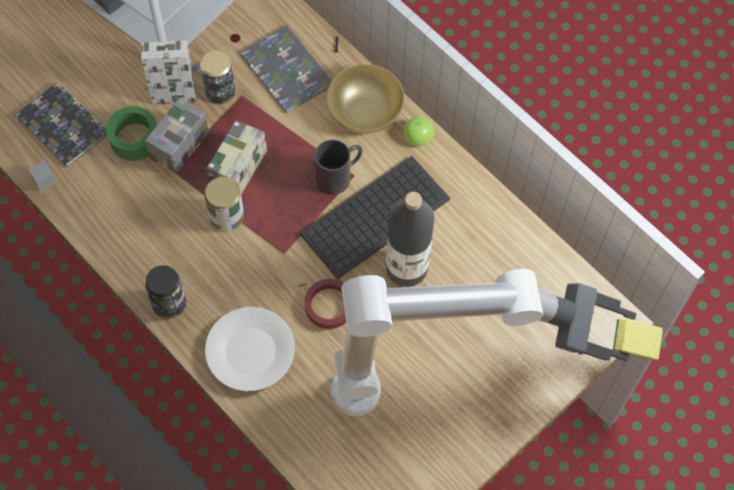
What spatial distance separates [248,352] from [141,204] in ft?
1.351

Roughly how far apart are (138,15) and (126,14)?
0.091 ft

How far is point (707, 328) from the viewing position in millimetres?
3624

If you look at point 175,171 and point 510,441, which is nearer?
point 510,441

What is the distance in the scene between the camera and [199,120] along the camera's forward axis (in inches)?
110.85

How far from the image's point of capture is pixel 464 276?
2.759 meters

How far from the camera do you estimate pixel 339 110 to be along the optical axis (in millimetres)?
2905

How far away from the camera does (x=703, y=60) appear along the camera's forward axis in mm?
3989

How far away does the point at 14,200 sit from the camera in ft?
12.336

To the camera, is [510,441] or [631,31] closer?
[510,441]

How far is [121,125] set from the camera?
288.4cm

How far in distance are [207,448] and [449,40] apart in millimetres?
1426

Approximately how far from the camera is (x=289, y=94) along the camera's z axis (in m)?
2.929

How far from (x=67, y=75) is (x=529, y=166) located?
1.037 meters

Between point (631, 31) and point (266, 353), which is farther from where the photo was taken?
point (631, 31)

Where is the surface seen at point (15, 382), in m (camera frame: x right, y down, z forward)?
(-0.930, 0.363, 3.532)

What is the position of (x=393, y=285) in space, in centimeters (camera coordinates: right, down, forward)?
(5.4, 8.4, 274.8)
